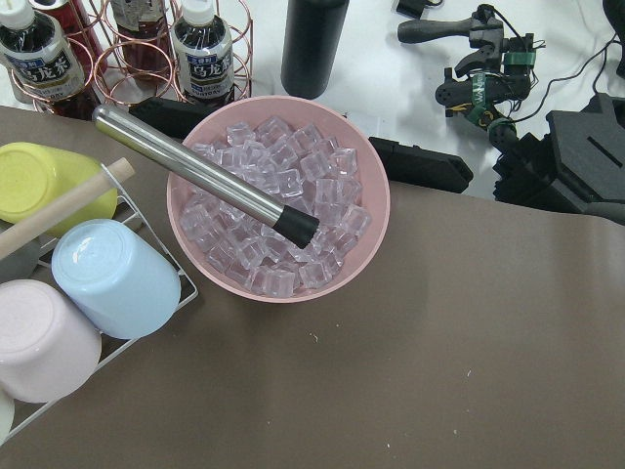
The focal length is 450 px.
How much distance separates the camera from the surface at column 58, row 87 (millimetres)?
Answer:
That's 482 millimetres.
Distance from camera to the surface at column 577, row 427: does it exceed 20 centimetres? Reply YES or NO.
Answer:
YES
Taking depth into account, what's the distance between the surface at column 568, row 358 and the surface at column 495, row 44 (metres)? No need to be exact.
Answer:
I get 0.43 metres.
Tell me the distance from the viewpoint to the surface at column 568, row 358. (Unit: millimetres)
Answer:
Estimated at 494 millimetres.
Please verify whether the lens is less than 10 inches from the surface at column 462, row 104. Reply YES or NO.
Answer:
NO
